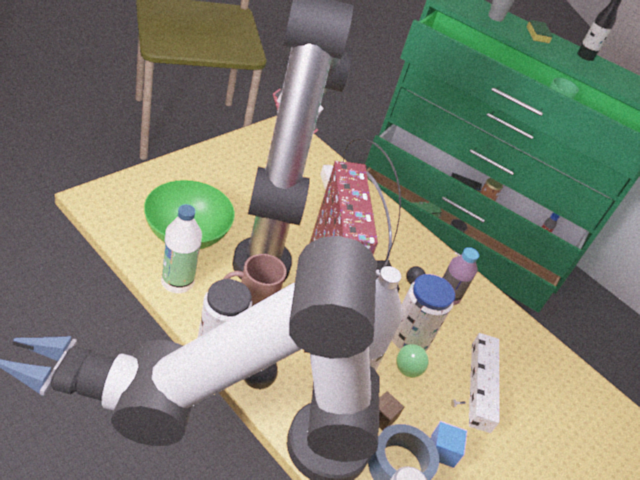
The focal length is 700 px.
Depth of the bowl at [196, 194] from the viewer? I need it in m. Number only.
1.46
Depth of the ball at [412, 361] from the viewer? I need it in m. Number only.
1.26
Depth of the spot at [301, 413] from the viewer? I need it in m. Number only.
1.15
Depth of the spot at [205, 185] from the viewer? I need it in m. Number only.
1.45
